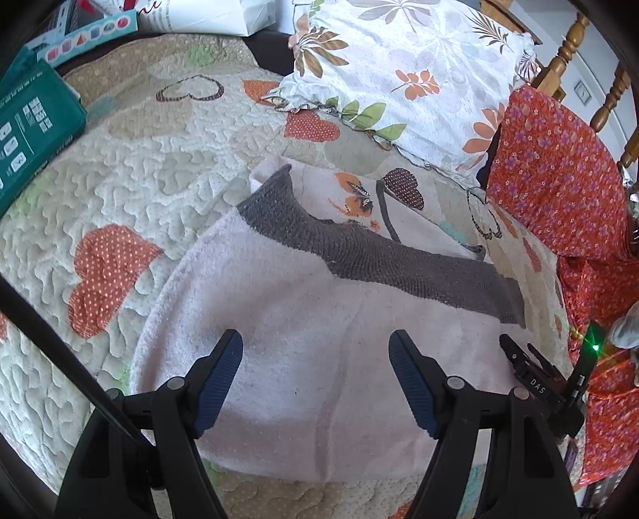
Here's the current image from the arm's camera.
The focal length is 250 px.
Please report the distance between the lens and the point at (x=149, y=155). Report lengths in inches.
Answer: Approximately 7.6 inches.
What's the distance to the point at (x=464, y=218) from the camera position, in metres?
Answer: Approximately 0.346 metres.
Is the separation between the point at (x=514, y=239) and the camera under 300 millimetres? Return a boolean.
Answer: False
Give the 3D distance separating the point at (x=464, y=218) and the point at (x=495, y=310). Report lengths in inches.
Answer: Approximately 7.1 inches.
